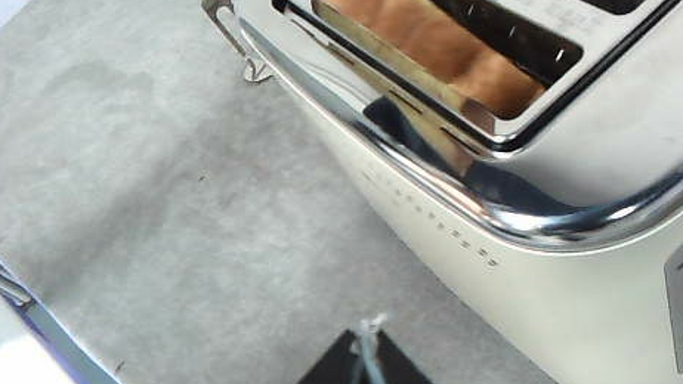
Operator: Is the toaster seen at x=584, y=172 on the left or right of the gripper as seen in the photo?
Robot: Right
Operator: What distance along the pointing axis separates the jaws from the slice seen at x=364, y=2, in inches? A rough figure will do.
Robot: About 4 inches
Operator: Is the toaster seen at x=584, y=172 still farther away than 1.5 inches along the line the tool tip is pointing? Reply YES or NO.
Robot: YES
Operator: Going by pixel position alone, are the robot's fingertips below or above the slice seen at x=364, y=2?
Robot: Below
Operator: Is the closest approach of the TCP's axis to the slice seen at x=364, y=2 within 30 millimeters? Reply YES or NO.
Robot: NO
